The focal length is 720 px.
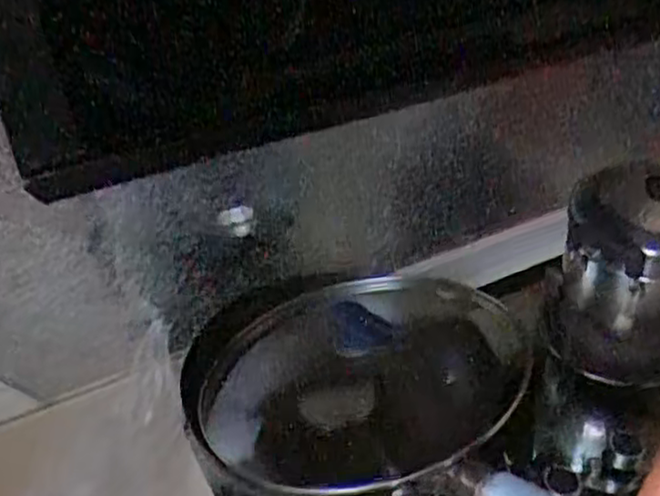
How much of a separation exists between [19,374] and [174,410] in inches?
7.41

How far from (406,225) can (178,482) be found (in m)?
0.450

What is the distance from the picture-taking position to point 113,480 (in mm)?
816

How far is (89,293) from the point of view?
88.6 cm

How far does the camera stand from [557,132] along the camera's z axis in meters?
1.049

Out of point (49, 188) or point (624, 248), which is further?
point (624, 248)

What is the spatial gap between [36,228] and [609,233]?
67.8cm

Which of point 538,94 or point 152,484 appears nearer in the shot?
point 152,484

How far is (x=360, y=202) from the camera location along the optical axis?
924 millimetres

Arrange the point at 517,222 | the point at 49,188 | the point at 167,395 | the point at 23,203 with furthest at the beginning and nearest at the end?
the point at 517,222, the point at 167,395, the point at 23,203, the point at 49,188

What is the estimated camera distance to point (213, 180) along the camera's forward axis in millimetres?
844

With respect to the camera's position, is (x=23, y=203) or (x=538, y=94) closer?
(x=23, y=203)

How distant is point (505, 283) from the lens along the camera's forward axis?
1.113 metres

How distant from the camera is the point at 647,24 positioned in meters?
0.914

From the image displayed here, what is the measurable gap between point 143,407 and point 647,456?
59.2 centimetres

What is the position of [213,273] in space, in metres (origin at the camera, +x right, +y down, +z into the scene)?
(-0.154, 0.033, 0.961)

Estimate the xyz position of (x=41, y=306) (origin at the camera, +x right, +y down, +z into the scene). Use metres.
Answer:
(-0.340, 0.069, 0.864)

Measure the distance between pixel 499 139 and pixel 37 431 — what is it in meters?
0.677

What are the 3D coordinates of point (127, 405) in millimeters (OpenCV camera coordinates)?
(-242, 188, 872)

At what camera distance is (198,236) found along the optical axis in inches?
35.99

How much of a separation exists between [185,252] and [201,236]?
0.100 feet

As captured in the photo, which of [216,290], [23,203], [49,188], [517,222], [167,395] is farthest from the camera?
[517,222]

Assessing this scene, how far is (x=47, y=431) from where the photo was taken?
0.852 meters
